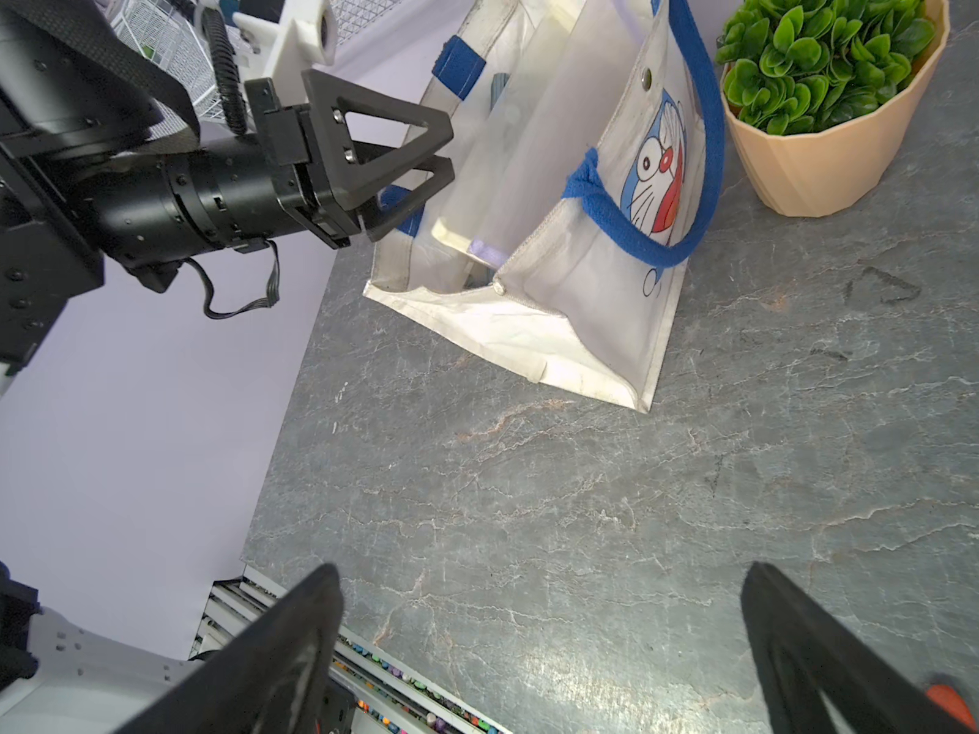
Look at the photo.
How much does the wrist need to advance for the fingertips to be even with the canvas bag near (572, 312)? 8.0 inches
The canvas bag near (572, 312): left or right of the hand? Right
